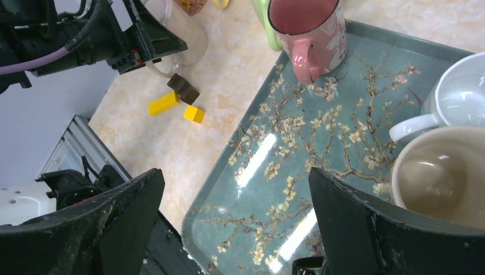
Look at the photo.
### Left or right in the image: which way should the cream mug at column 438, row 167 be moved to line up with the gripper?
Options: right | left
left

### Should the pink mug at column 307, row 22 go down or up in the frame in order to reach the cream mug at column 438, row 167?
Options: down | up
down

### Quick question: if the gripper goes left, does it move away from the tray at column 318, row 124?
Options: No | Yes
Yes

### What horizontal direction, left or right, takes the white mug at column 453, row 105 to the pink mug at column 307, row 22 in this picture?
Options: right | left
left

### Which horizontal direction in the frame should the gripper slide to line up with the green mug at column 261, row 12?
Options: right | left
right

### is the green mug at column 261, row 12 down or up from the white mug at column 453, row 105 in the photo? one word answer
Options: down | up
up

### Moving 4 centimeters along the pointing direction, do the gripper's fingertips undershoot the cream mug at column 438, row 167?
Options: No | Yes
Yes

